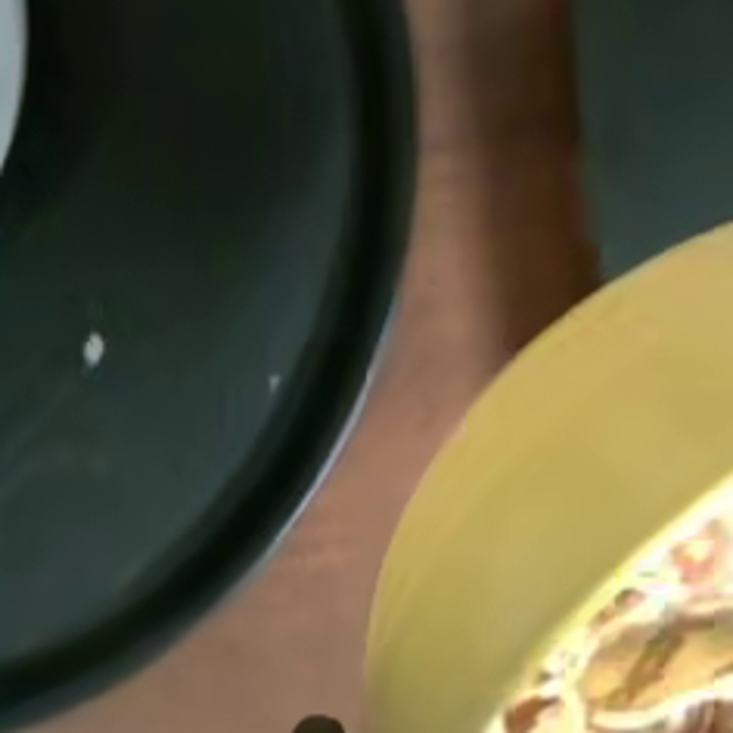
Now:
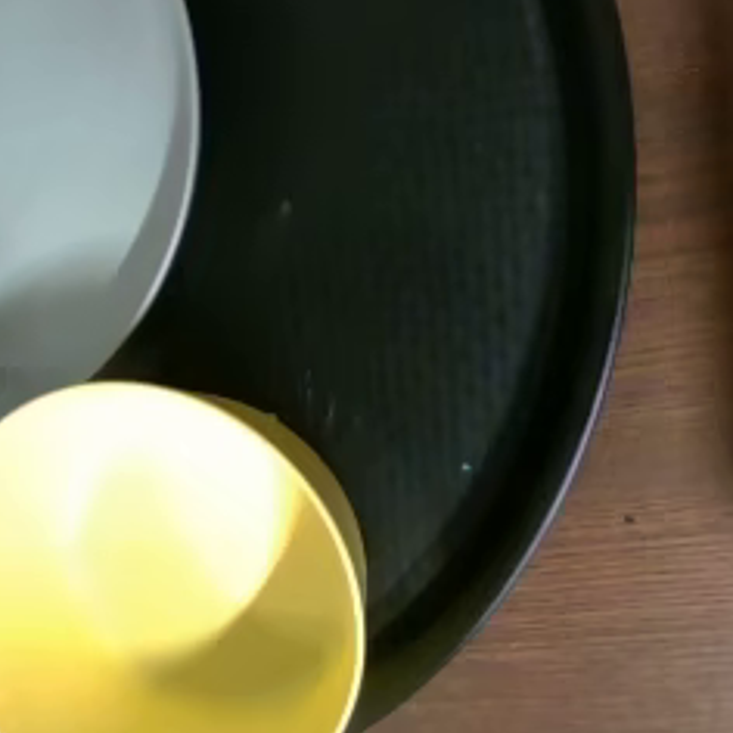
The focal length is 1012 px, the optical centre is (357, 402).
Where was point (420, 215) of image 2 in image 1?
[230, 150]
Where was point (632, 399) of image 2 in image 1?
[421, 311]
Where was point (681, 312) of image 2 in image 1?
[459, 232]
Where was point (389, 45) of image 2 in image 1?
out of view
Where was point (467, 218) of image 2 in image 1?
[272, 152]
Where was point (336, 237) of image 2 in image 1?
[153, 171]
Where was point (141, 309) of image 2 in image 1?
out of view
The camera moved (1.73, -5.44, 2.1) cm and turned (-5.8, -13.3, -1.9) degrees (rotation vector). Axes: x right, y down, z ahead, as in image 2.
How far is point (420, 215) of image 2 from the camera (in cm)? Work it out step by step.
In image 1: (230, 150)
Lens distortion: small
Corrected for the turn = (230, 150) rotated by (5.8, 13.3, 1.9) degrees = (476, 38)
Parallax in y = 38 - 215 = -177 px
Pixels from centre = 38 - 402 = -364 px
Depth = (focal length * move down - pixels from centre * move ahead) / parallax = (1012 * (-5.44) - (-364) * 2.1) / (-177) = (-5505.28 - (-764.4)) / (-177) = -4740.88 / (-177) = 26.8 cm
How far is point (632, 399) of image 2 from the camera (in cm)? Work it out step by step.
In image 1: (421, 311)
Lens distortion: small
Corrected for the turn = (421, 311) rotated by (5.8, 13.3, 1.9) degrees = (673, 206)
Parallax in y = 206 - 399 = -193 px
Pixels from centre = 206 - 402 = -196 px
Depth = (focal length * move down - pixels from centre * move ahead) / parallax = (1012 * (-5.44) - (-196) * 2.1) / (-193) = (-5505.28 - (-411.6)) / (-193) = -5093.68 / (-193) = 26.4 cm
